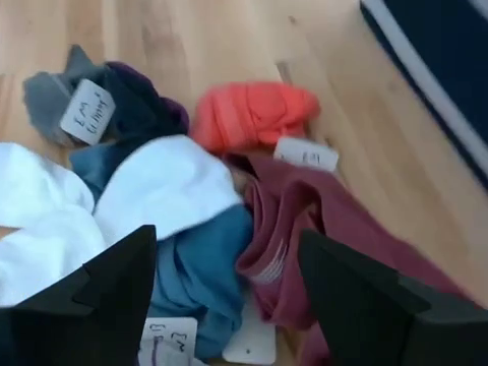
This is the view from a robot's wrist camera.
Input: Along the approach axis only, how far from the fingertips to the maroon garment at x=297, y=198? Give it in centimetres.
Output: 10.3
Input: how much to move the arm left or right and up or down so it lines up with the blue cloth at x=198, y=288
Give it in centimetres. Positive means left and down.
Output: (+1.1, +7.6)
Input: Is the white garment at x=45, y=250 within a radius of 8.8 centimetres around the gripper fingertips?
Output: no
Input: Would the gripper still be short of the white cloth at x=169, y=189 after advancing 15 centimetres in the direction it points?
Output: no
Input: Must the jaws be moved left so they line up with the white cloth at x=169, y=189?
Output: yes
Input: Would the tool's pointing direction hit within 3.5 centimetres of the maroon garment at x=297, y=198?
Output: no
